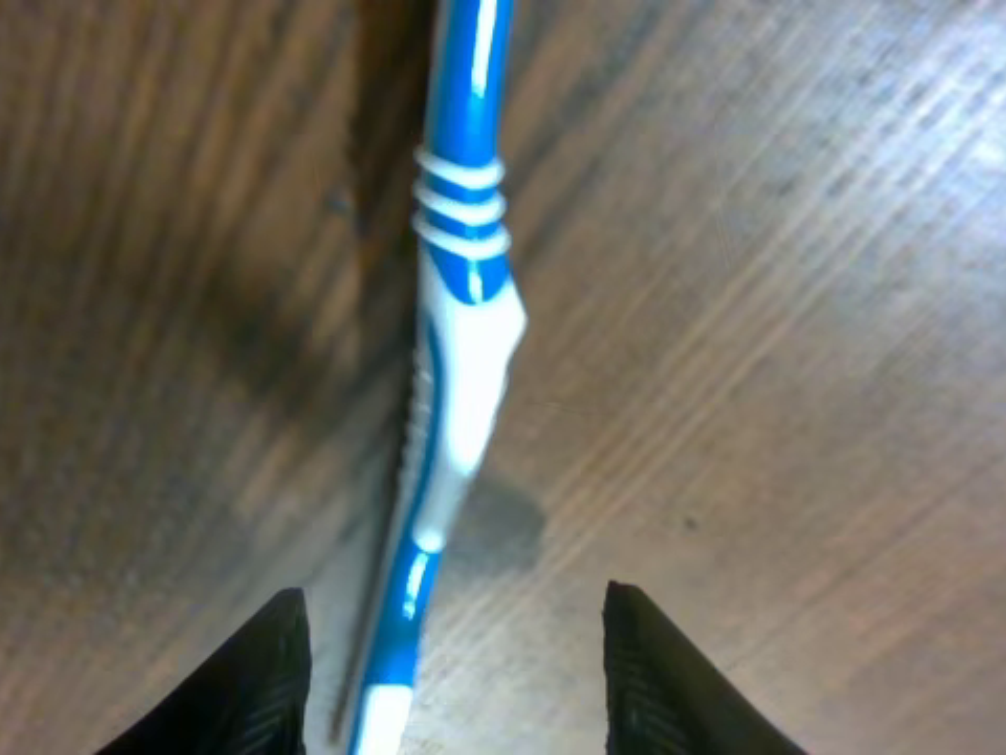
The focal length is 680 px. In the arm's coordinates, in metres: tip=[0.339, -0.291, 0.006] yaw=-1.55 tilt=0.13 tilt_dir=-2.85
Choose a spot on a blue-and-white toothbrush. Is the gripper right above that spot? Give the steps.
Blue-and-white toothbrush: pixel (472, 315)
Where the gripper would land: (437, 584)
Error right in the picture ≈ 0.004 m
Error up in the picture ≈ 0.047 m
Picture right, in the arm's axes = (cos(yaw), sin(yaw)) = (cos(-1.55), sin(-1.55)) = (0.021, -1.000)
Picture up, in the arm's axes = (-sin(yaw), cos(yaw)) = (1.000, 0.021)
Move = error right · picture right + error up · picture up = 0.004 · (0.021, -1.000) + 0.047 · (1.000, 0.021) = (0.047, -0.003) m
Target = tip + move = (0.339, -0.291) + (0.047, -0.003) = (0.386, -0.294) m
Length of the move = √(0.047² + (-0.003)²) = 0.047 m
Lined up (within 0.02 m)? 0.047 ≥ 0.02, so no
